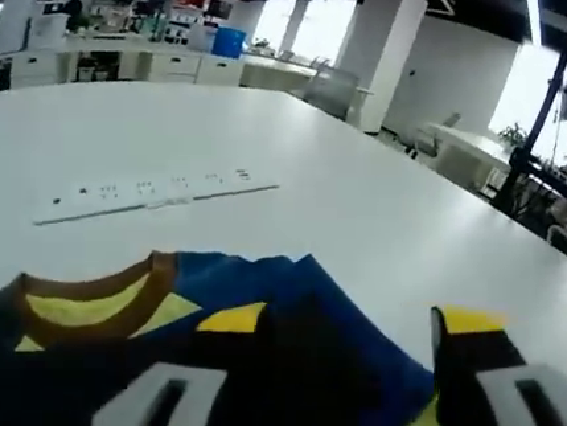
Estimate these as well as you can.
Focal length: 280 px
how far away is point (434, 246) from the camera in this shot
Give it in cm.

About 31 centimeters.

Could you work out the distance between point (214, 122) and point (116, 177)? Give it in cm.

It's about 26 centimeters.

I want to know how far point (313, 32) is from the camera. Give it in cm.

Its depth is about 504 centimeters.

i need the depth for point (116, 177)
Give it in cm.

Roughly 27 centimeters.

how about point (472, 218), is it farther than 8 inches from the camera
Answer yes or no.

yes

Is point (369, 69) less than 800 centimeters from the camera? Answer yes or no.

yes

